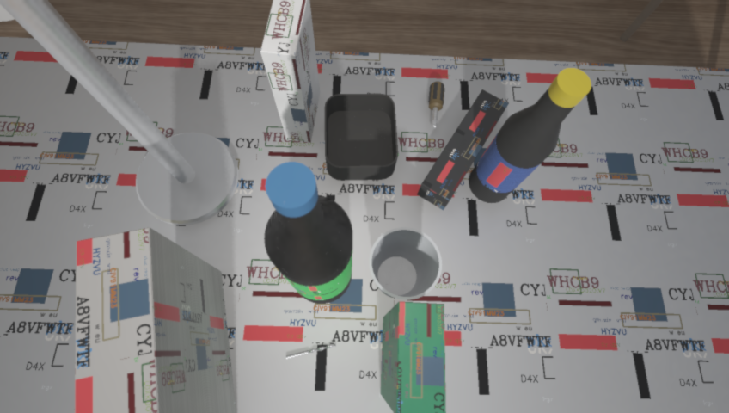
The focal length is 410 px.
the box at (462, 150) depth value:
55 centimetres.
nearer to lens (pixel (104, 335) / the cup at (405, 263)):
Pixel (104, 335).
the tray at (360, 137) to the cup at (405, 263) dist:
19 centimetres.
distant one of the tray at (360, 137), pixel (329, 44):
Pixel (329, 44).
